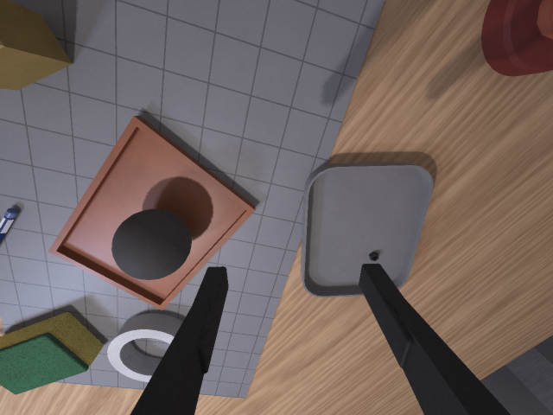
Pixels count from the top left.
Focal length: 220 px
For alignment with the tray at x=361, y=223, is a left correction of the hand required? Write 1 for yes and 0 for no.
0
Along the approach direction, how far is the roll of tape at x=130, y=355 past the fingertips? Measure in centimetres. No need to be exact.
12
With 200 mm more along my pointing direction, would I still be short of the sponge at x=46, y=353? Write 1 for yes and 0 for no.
0
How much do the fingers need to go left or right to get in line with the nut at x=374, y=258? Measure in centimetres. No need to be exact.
12 right
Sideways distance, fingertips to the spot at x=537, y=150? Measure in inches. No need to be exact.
11 right
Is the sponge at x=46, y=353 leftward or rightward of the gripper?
left
